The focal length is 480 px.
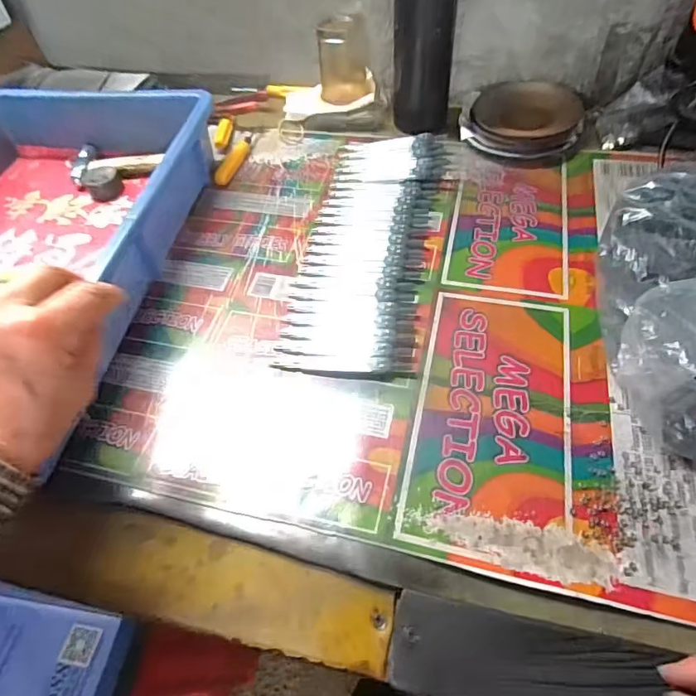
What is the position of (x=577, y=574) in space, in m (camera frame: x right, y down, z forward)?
(0.136, 0.134, 0.284)

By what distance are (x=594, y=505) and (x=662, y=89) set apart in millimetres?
443

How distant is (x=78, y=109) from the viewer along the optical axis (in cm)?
61.5

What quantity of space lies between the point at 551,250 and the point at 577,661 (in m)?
0.331

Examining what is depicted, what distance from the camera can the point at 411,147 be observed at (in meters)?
0.536

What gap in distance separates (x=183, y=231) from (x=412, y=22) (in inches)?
12.62

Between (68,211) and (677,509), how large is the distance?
24.19 inches

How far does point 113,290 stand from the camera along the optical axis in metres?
0.272

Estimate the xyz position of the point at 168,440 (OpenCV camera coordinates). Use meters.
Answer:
(-0.134, 0.069, 0.359)

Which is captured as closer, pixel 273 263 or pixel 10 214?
pixel 273 263

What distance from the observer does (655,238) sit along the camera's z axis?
403mm

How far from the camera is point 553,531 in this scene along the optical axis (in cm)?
30.1

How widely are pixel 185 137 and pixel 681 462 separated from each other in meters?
0.490

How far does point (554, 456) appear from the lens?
332 mm

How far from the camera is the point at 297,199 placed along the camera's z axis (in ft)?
1.715

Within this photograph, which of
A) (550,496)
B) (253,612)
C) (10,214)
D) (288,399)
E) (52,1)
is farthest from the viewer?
(52,1)

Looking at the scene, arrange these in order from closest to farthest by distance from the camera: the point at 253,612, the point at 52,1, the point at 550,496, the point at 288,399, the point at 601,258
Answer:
the point at 253,612 → the point at 550,496 → the point at 288,399 → the point at 601,258 → the point at 52,1

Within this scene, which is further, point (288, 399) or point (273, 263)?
point (273, 263)

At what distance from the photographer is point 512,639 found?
269 millimetres

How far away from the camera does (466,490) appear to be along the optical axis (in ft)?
1.053

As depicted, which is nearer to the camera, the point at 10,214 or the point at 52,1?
the point at 10,214

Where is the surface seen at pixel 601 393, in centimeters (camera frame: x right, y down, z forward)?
(18.9, 3.4, 35.7)

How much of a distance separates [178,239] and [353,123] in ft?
0.855
